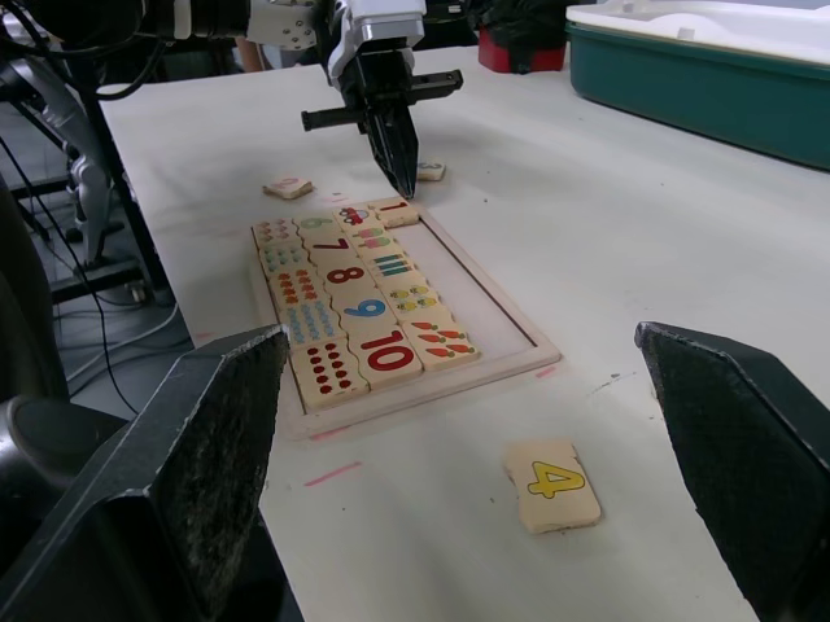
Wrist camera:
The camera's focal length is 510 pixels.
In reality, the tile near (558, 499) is 0.027 metres wide.
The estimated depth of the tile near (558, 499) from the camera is 0.180 metres.
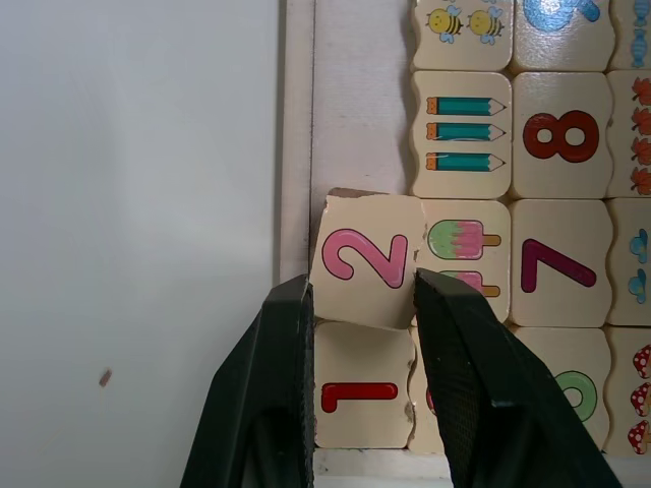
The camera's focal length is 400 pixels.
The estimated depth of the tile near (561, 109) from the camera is 0.112 metres.
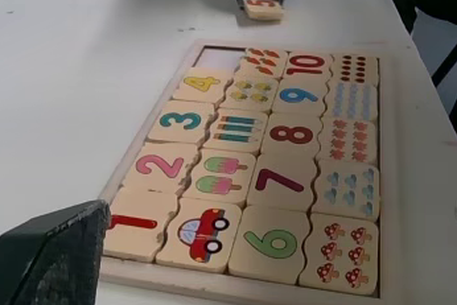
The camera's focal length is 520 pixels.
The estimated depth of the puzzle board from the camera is 0.229 metres.
